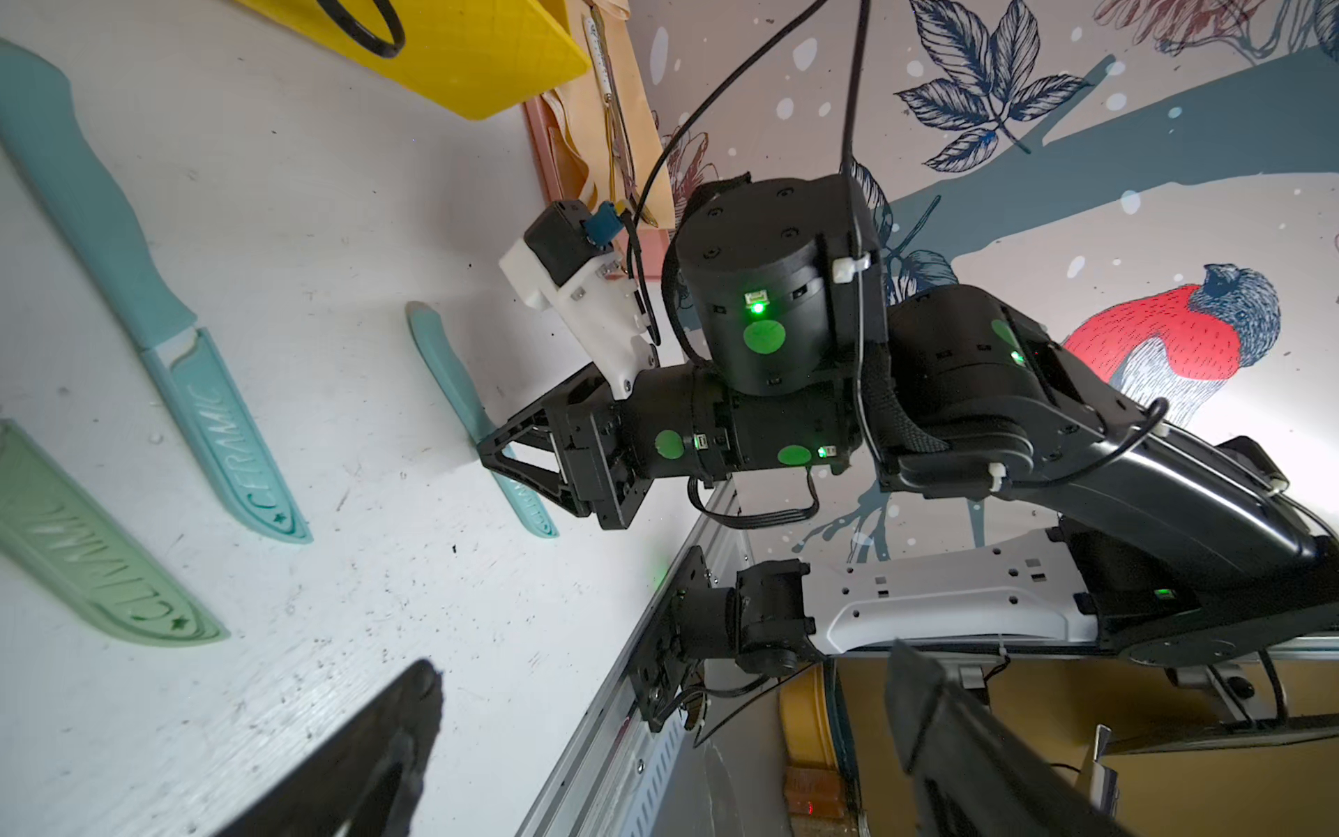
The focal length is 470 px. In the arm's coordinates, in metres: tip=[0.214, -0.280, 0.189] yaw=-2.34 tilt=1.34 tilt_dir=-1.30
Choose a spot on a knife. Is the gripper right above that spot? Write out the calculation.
Knife: pixel (192, 405)
Going straight down, the gripper lands at: (194, 685)
Error right in the image ≈ -0.038 m
Error up in the image ≈ 0.082 m
Image right, in the arm's axes = (cos(yaw), sin(yaw)) = (cos(-2.34), sin(-2.34)) = (-0.696, -0.718)
Image up, in the arm's axes = (-sin(yaw), cos(yaw)) = (0.718, -0.696)
Move = error right × image right + error up × image up = -0.038 × (-0.696, -0.718) + 0.082 × (0.718, -0.696) = (0.085, -0.030) m
New position = tip + move = (0.214, -0.280) + (0.085, -0.030) = (0.299, -0.310) m
Distance to move = √(0.085² + (-0.030)²) = 0.090 m
Lined up (within 0.02 m)? 0.090 ≥ 0.02, so no
